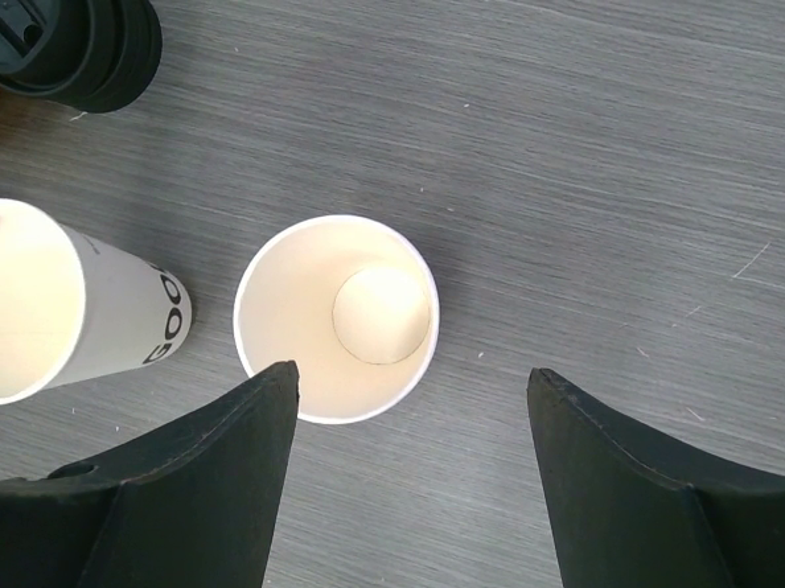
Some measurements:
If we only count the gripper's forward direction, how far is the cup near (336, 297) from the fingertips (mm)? 131 mm
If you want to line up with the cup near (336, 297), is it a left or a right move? left
